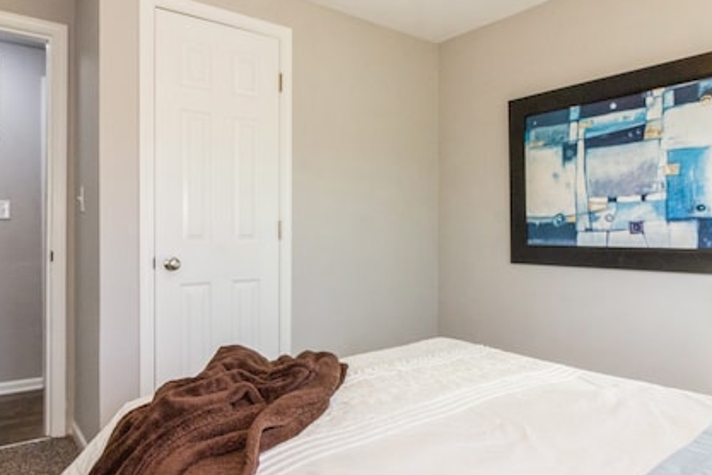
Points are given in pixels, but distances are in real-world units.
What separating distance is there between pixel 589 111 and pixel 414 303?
157cm

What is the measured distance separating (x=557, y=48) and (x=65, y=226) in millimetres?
2825

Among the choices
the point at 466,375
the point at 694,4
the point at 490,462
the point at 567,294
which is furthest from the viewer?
the point at 567,294

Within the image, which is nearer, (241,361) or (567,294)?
(241,361)

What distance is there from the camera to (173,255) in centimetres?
257

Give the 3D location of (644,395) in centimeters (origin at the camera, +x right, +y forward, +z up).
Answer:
(85, 153, -46)

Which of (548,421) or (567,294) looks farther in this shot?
(567,294)

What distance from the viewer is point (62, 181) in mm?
2880

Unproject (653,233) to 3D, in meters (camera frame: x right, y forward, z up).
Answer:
(1.39, 2.44, 0.02)

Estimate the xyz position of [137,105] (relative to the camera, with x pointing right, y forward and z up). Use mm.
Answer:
(-988, 2455, 600)

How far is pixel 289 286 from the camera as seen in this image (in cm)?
295

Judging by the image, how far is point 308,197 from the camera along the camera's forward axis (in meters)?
3.03

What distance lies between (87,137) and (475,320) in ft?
7.85

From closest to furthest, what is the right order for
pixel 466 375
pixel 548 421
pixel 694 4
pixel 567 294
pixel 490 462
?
pixel 490 462
pixel 548 421
pixel 466 375
pixel 694 4
pixel 567 294

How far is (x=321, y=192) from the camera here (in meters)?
3.09

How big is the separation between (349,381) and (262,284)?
1.30 metres

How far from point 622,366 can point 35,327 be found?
373 centimetres

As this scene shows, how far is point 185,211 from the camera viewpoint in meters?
2.61

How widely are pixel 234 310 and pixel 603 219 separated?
1.94 metres

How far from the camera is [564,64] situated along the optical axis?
2.84 metres

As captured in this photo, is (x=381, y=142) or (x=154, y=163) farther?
(x=381, y=142)

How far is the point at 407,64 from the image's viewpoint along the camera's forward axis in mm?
3455

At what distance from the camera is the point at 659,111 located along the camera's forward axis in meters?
2.41
